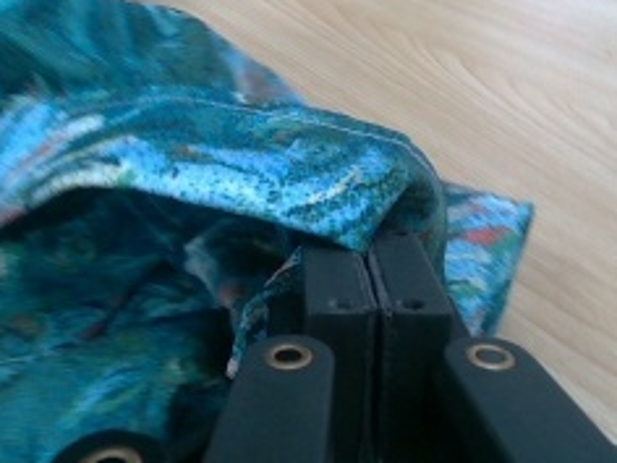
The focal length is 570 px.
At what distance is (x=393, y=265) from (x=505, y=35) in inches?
10.43

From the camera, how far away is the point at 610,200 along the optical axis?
0.229m

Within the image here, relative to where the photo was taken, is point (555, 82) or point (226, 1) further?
point (226, 1)

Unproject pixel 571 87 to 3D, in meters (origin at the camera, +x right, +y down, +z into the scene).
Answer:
(0.128, -0.070, 0.276)

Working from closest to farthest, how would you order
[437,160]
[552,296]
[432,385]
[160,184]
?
[432,385] < [160,184] < [552,296] < [437,160]

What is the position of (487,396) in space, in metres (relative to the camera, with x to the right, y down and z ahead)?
(0.020, 0.018, 0.064)

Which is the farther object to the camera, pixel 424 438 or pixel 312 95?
pixel 312 95

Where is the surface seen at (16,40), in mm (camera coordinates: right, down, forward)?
(-78, -51, 151)

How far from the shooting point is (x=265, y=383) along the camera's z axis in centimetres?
6.6

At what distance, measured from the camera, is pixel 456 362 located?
0.070 meters

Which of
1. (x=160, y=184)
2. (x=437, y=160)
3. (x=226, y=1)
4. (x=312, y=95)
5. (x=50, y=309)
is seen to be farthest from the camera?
(x=226, y=1)

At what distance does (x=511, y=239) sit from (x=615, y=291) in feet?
0.199

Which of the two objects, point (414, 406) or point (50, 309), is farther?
point (50, 309)

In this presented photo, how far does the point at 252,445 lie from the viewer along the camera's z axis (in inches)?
2.18

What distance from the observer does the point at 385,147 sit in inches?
4.12

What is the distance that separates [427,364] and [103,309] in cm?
12.9

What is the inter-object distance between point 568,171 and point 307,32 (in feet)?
0.569

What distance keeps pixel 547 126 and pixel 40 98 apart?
0.698 ft

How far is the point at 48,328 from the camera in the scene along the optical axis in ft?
0.587

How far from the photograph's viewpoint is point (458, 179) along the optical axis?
246 mm

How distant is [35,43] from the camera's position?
0.153 m

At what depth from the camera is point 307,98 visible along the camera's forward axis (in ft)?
0.969
